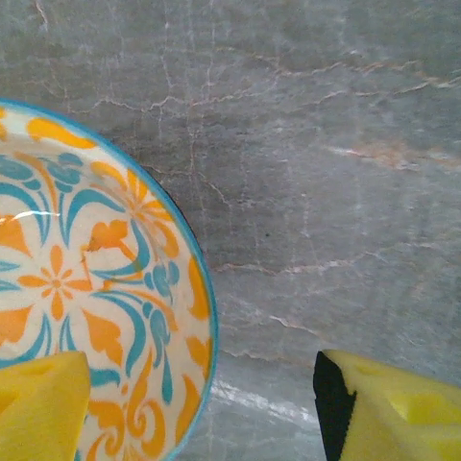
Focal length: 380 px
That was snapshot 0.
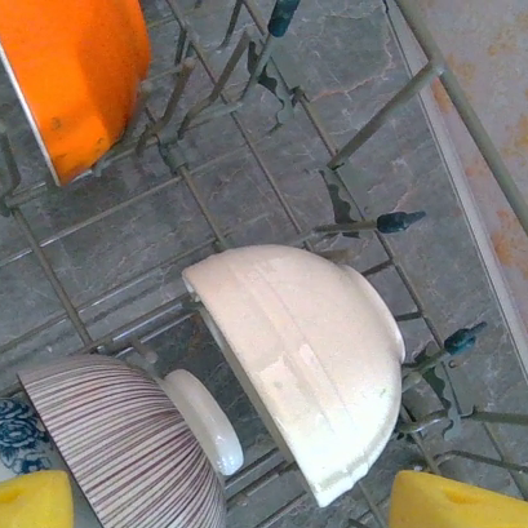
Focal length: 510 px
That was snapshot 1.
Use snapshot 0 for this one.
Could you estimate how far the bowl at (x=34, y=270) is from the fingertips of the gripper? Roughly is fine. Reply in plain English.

Straight-line range from the fingertips to the bowl at (x=34, y=270): 82 mm.

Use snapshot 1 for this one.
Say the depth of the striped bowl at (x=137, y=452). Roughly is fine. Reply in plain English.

The camera sees the striped bowl at (x=137, y=452) at a depth of 159 mm.

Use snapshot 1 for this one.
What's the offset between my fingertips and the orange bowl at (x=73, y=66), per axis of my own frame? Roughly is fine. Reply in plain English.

The three-part move needed to put the fingertips on the orange bowl at (x=73, y=66) is 56 mm left, 71 mm up and 127 mm forward.

